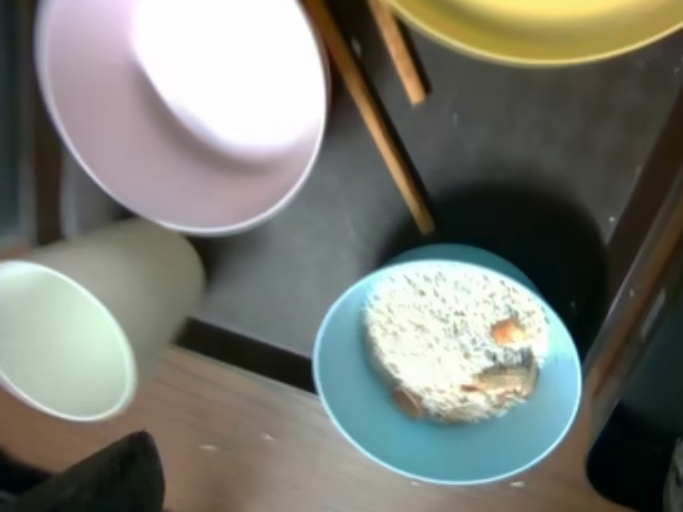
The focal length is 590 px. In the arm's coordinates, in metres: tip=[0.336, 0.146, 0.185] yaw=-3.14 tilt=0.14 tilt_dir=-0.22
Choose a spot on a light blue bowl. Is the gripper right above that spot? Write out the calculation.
Light blue bowl: pixel (458, 454)
Going straight down, the gripper lands at: (467, 183)
Offset right in the image ≈ 0.003 m
Offset up in the image ≈ -0.128 m
Image right, in the arm's axes = (cos(yaw), sin(yaw)) = (cos(-3.14), sin(-3.14)) = (-1.000, -0.002)
Image up, in the arm's axes = (-sin(yaw), cos(yaw)) = (0.002, -1.000)
Move = offset right × image right + offset up × image up = 0.003 × (-1.000, -0.002) + (-0.128) × (0.002, -1.000) = (-0.003, 0.128) m
Target = tip + move = (0.336, 0.146) + (-0.003, 0.128) = (0.333, 0.274) m
Distance to move = √((-0.003)² + 0.128²) = 0.128 m
Lined up (within 0.02 m)? 0.128 ≥ 0.02, so no
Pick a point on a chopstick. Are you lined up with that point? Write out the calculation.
Chopstick: pixel (345, 61)
Going straight down, the gripper lands at: (467, 183)
Offset right in the image ≈ -0.054 m
Offset up in the image ≈ 0.053 m
Image right, in the arm's axes = (cos(yaw), sin(yaw)) = (cos(-3.14), sin(-3.14)) = (-1.000, -0.002)
Image up, in the arm's axes = (-sin(yaw), cos(yaw)) = (0.002, -1.000)
Move = offset right × image right + offset up × image up = -0.054 × (-1.000, -0.002) + 0.053 × (0.002, -1.000) = (0.054, -0.053) m
Target = tip + move = (0.336, 0.146) + (0.054, -0.053) = (0.390, 0.093) m
Distance to move = √(0.054² + (-0.053)²) = 0.076 m
Lined up (within 0.02 m)? 0.076 ≥ 0.02, so no
